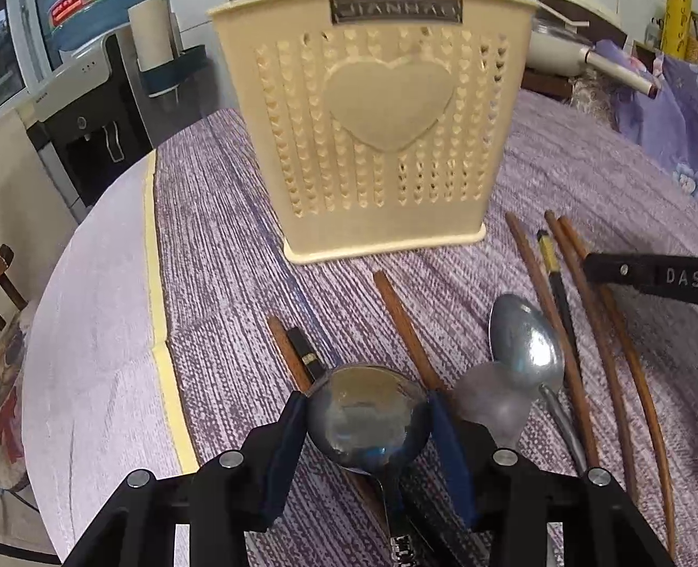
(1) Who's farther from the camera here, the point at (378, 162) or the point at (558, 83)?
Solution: point at (558, 83)
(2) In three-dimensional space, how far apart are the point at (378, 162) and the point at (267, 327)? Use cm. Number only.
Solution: 10.5
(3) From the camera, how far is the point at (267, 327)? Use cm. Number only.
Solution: 17.7
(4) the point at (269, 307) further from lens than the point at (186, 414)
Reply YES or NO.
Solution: YES.
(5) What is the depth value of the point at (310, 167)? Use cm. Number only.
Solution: 15.6
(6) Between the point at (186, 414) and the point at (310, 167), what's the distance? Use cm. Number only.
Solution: 14.1
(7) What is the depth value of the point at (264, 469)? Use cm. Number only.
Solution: 7.2
